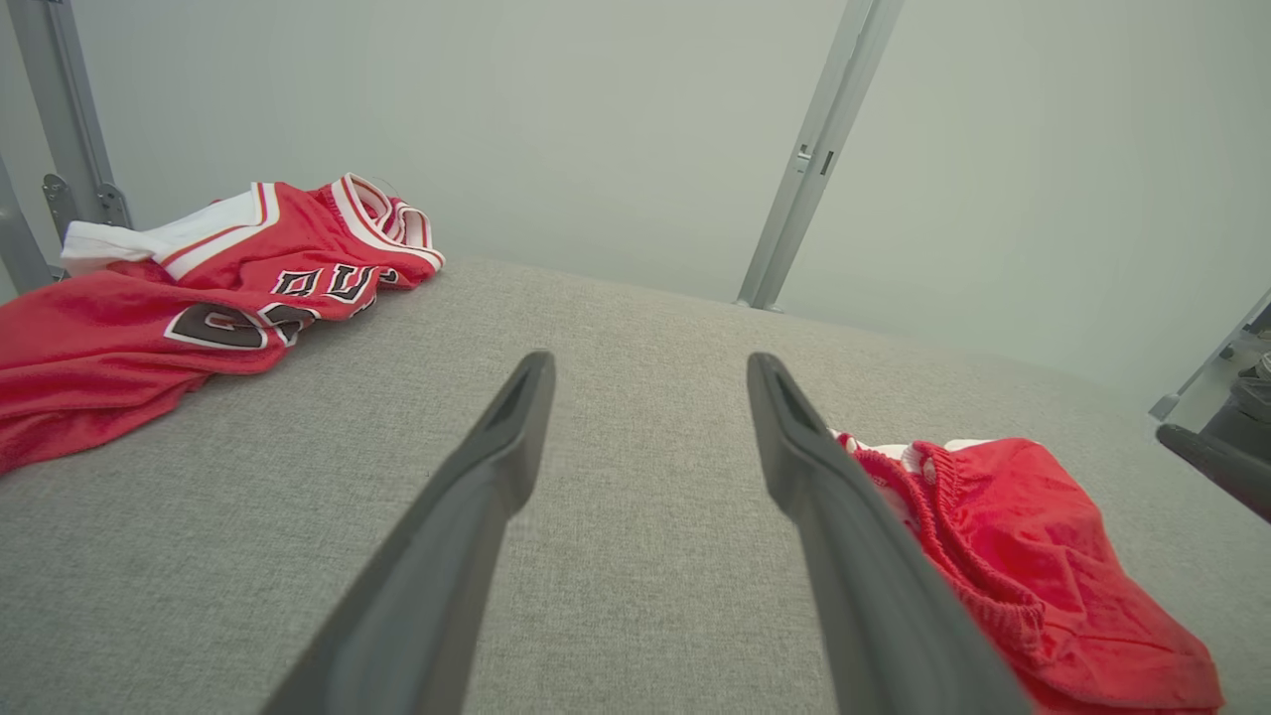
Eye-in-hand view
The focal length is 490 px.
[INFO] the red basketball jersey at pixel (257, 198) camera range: 359 mm
